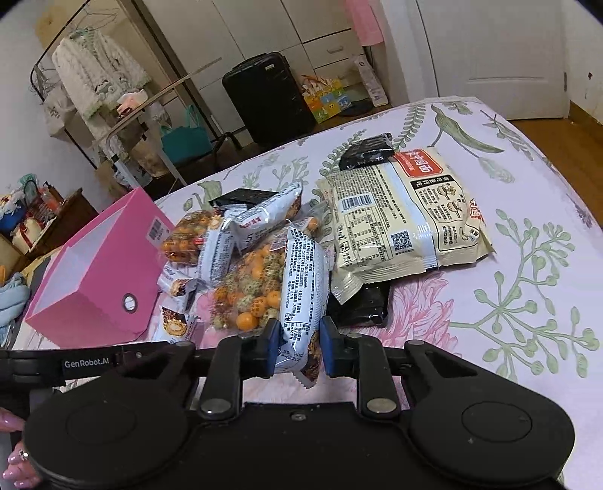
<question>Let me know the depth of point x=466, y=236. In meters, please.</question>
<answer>0.187 meters.</answer>
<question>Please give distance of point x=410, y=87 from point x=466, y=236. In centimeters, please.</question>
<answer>114.0 centimeters.</answer>
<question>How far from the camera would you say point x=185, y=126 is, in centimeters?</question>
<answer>142.9 centimeters.</answer>
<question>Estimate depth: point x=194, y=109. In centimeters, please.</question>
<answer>142.2 centimeters.</answer>
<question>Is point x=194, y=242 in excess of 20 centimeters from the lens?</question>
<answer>Yes.</answer>
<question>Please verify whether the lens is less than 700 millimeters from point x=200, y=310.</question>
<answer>Yes.</answer>
